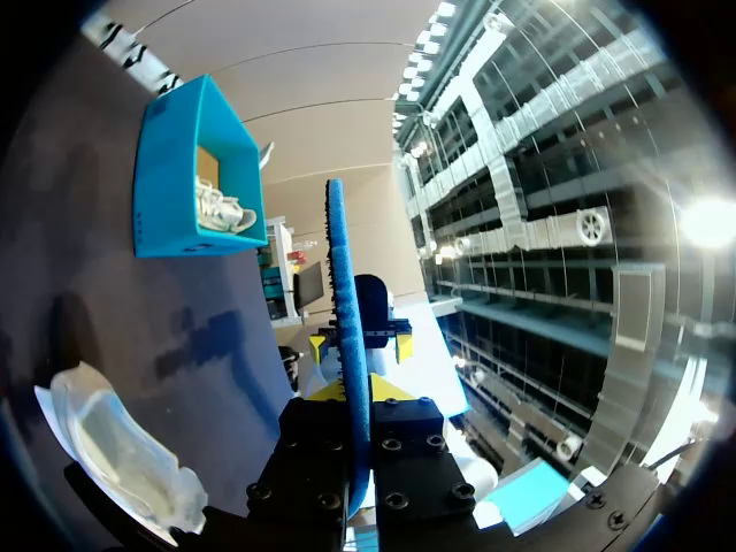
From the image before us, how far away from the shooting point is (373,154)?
244.8cm

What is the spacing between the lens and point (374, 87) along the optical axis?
1691mm

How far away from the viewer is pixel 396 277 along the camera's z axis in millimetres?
2433

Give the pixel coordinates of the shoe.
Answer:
(114, 447)

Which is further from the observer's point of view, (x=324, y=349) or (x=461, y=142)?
(x=461, y=142)

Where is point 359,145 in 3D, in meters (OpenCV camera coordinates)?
(-0.065, -1.457, 2.310)

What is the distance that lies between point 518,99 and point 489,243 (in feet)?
11.78

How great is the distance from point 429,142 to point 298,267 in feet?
21.02

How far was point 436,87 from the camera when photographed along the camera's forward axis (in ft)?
16.26

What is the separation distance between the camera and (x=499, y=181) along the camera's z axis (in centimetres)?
437.5

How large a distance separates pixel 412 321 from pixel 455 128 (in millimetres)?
5857

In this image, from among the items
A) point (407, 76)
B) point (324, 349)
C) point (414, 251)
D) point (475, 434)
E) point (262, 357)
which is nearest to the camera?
point (324, 349)

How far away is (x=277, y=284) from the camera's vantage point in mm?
1720

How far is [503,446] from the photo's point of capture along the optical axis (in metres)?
5.33

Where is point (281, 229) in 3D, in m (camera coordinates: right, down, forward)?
(-0.621, -0.387, 1.691)

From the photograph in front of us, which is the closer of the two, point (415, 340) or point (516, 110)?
point (415, 340)

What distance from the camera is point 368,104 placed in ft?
6.21

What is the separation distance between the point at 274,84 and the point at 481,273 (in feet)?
21.30

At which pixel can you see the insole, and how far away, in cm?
[344, 312], 8.0 cm
